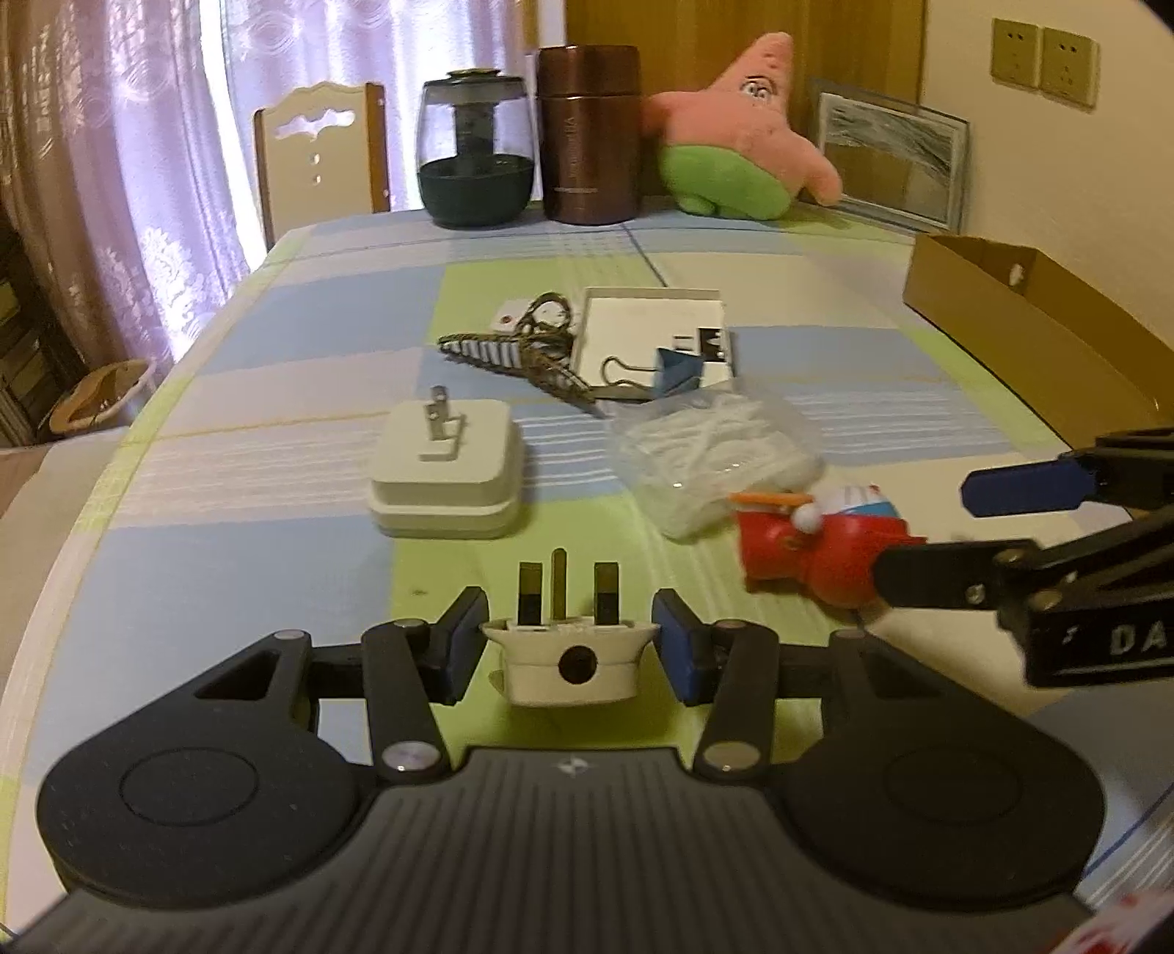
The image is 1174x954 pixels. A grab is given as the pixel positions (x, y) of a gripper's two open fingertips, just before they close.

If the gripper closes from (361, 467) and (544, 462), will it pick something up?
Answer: Yes

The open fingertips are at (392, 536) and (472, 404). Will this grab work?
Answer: Yes

